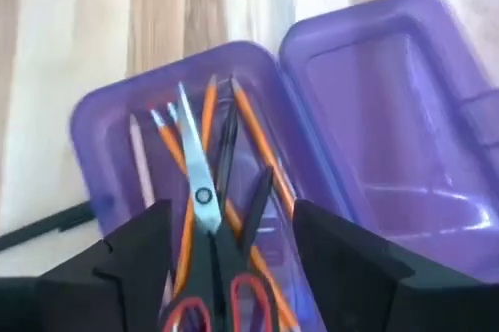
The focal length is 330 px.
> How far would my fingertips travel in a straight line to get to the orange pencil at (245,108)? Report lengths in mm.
134
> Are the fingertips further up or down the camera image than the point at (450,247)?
up
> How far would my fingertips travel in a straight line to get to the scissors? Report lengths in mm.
103
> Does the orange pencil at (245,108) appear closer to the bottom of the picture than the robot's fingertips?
no
